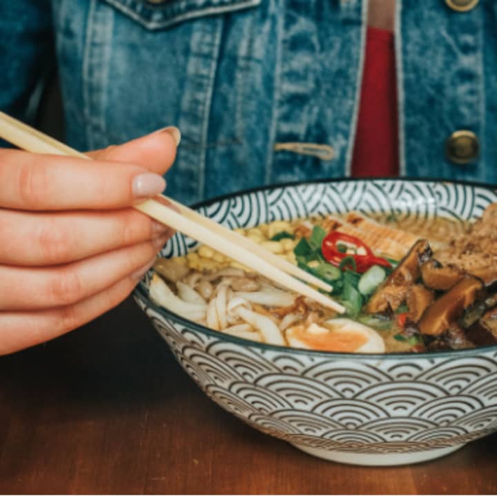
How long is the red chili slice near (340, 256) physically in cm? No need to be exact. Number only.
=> 4
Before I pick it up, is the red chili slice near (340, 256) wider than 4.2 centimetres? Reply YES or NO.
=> NO
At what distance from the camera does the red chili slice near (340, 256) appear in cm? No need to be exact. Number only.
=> 54
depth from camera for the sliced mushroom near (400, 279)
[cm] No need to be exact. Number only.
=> 49
